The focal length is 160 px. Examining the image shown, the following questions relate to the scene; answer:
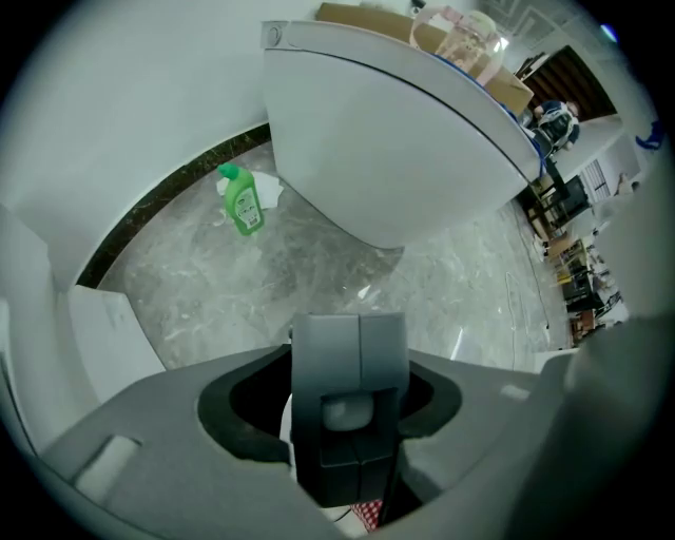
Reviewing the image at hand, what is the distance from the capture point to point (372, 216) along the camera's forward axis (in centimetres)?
41.0

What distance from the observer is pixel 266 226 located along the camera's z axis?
48.5cm

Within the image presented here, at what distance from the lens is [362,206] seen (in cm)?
40.1

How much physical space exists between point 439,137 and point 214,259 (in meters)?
0.590

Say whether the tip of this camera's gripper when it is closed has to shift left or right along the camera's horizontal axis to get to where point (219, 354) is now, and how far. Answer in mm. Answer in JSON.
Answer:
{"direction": "left", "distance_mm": 296}

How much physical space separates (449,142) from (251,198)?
42.6cm

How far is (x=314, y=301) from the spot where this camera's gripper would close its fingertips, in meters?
0.335

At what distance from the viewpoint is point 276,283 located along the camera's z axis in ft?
1.422

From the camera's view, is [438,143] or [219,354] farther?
[219,354]

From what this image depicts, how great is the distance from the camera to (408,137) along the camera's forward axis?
206mm

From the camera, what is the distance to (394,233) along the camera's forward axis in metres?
0.431

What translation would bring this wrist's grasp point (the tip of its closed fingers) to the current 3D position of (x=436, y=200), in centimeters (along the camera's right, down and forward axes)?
(20.2, -18.7, 16.4)

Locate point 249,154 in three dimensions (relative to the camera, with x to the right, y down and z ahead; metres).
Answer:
(-0.367, -0.507, 0.582)

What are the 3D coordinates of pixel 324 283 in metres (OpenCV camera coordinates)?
(-0.021, 0.046, 0.462)

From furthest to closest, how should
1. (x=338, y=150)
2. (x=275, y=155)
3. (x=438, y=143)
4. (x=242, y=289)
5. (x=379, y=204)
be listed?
(x=275, y=155) → (x=242, y=289) → (x=379, y=204) → (x=338, y=150) → (x=438, y=143)

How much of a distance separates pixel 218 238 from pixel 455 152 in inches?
23.91

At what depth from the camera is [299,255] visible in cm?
47.4

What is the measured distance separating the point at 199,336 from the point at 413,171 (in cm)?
62.5

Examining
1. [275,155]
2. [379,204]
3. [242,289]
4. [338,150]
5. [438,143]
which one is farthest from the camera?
[275,155]

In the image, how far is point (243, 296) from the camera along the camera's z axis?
39.9 centimetres

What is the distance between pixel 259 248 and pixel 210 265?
0.517ft

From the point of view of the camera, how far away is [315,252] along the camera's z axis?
490 millimetres

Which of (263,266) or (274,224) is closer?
(263,266)

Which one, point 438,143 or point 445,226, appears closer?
point 438,143

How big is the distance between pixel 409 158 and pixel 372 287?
0.361 m

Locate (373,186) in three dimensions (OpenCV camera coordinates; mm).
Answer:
(95, -183, 330)

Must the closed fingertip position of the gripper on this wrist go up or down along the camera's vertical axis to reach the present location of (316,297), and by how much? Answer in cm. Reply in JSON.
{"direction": "down", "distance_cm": 3.2}
